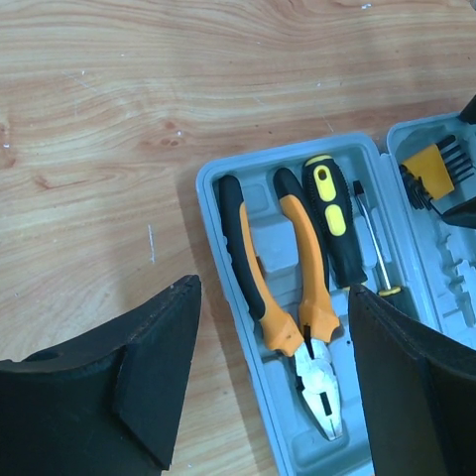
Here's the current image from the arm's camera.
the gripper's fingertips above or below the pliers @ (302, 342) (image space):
above
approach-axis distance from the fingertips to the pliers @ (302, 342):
1.6 cm
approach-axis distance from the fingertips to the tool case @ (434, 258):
8.6 cm
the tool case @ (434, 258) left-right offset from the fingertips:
right 11.1 cm
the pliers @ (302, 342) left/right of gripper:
right
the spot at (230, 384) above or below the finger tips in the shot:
below
